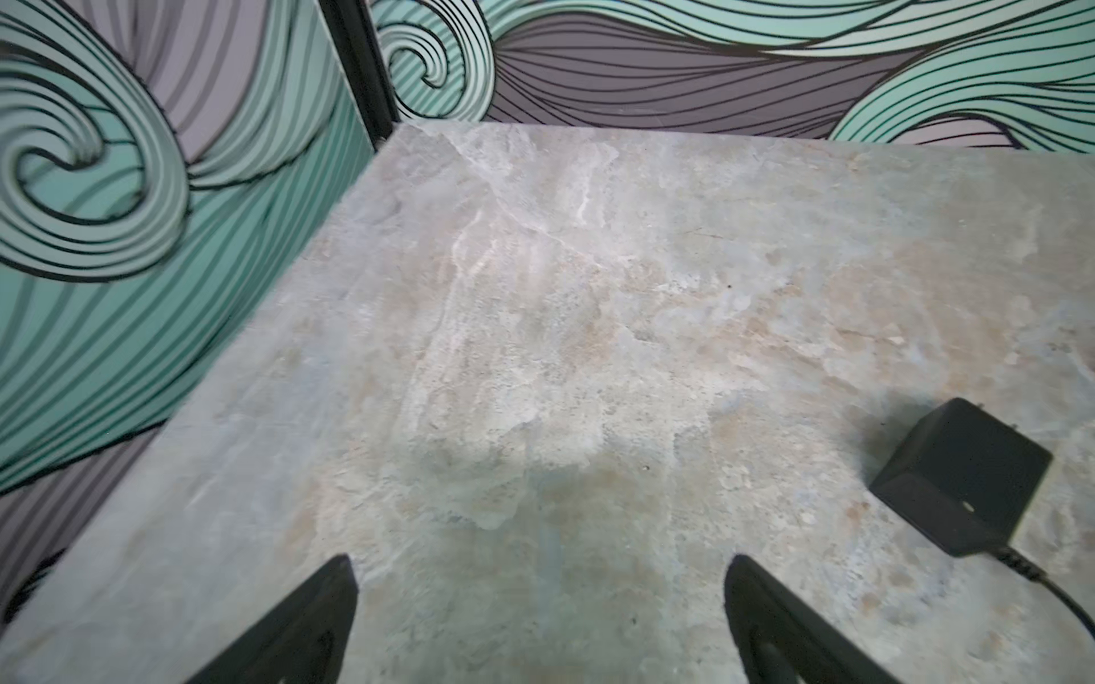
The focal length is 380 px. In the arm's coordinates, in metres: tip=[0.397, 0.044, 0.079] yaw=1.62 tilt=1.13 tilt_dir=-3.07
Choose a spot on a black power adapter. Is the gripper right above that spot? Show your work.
Black power adapter: pixel (960, 478)
Where the gripper would land: (545, 611)
Offset right in the image: about 0.165 m
Offset up in the image: about 0.037 m
Image right, in the arm's axes = (cos(yaw), sin(yaw)) = (cos(1.62), sin(1.62)) = (-0.049, 0.999)
Image up, in the arm's axes = (-sin(yaw), cos(yaw)) = (-0.999, -0.049)
Move = offset right * image right + offset up * image up = 0.165 * (-0.049, 0.999) + 0.037 * (-0.999, -0.049) = (-0.045, 0.163) m
New position = tip + move = (0.397, 0.044) + (-0.045, 0.163) = (0.352, 0.207) m
Distance to move = sqrt((-0.045)^2 + 0.163^2) = 0.169 m
Lined up (within 0.02 m)? 0.169 >= 0.02, so no
